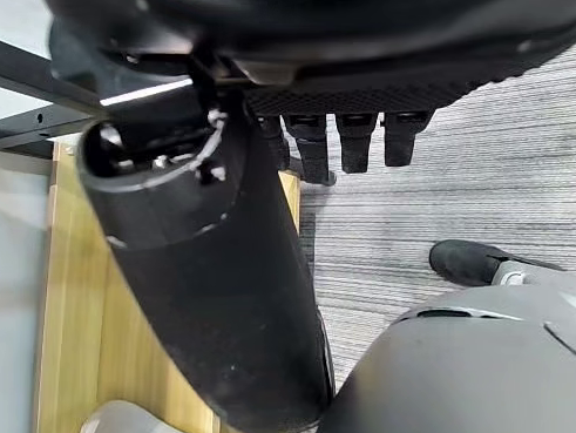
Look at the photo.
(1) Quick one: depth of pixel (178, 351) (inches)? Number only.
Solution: 3.1
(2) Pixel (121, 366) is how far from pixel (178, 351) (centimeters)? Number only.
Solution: 47.8
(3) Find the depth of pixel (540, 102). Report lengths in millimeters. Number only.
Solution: 516
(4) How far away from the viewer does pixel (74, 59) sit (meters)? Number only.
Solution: 0.059
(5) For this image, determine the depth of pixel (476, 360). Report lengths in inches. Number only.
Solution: 3.3
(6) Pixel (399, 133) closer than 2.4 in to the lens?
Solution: Nope
